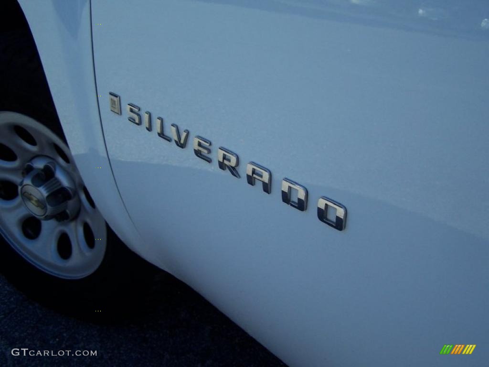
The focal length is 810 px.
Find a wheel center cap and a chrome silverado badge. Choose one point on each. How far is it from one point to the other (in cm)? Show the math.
Wheel center cap: at (48, 190), depth ≈ 210.1 cm
Chrome silverado badge: at (233, 162), depth ≈ 152.3 cm
Gap across the image ≈ 49.1 cm
Depth gap = 210.1 - 152.3 = 57.8 cm
Distance = √(gap across the image² + depth gap²) = √(49.1² + 57.8²) = 75.8 cm
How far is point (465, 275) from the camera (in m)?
1.32
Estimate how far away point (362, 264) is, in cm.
141.7
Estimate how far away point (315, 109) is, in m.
1.39
